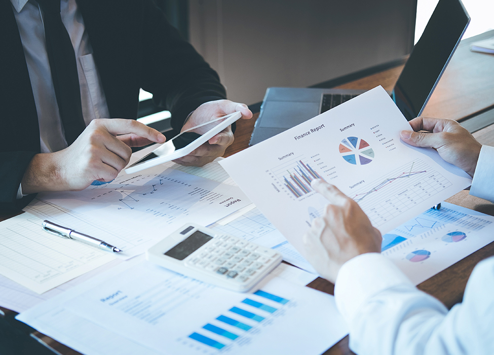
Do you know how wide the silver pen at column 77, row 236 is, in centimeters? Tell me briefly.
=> Something like 1.1 centimeters.
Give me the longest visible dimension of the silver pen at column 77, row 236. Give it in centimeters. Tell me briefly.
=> Approximately 12.3 centimeters.
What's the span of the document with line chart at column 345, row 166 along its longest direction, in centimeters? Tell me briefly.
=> I'd guess 34.3 centimeters.
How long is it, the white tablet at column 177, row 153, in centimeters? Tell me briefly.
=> close to 21.0 centimeters
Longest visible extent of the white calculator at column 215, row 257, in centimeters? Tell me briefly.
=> Around 16.9 centimeters, longest side.
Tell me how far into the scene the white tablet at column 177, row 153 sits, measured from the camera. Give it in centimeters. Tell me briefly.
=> I'd estimate 94.4 centimeters.
